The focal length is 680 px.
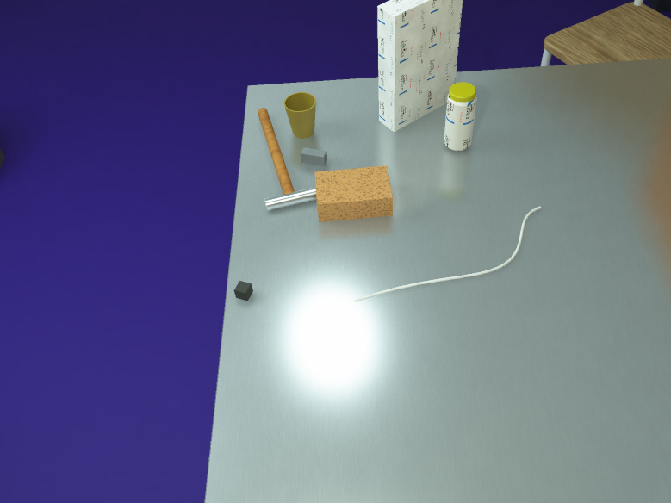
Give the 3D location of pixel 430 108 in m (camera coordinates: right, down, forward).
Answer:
(0.229, -0.347, 1.634)

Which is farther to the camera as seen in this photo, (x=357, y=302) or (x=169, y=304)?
(x=169, y=304)

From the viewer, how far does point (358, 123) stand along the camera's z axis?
1633 mm

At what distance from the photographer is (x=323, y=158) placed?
152.2 cm

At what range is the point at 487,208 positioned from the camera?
1.425 m

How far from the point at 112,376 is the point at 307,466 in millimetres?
1089

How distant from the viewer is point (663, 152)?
4.934ft

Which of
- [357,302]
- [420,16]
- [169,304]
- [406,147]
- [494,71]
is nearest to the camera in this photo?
[357,302]

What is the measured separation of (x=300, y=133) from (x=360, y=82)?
0.261m

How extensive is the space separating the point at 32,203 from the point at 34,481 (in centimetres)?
109.8

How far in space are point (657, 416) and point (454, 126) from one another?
721mm

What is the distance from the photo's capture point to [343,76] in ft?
9.479

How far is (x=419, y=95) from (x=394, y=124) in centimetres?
8.9

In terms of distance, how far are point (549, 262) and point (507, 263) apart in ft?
0.270

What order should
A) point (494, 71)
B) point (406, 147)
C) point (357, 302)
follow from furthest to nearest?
point (494, 71) > point (406, 147) > point (357, 302)

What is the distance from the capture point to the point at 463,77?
5.675ft

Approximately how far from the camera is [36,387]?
1.973 m

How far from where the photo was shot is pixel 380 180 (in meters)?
1.420

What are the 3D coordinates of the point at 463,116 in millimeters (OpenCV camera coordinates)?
(279, -293, 1467)

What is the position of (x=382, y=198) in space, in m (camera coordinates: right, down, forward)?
(0.097, -0.109, 1.386)

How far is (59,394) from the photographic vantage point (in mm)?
1954

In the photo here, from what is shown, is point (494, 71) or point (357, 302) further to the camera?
point (494, 71)
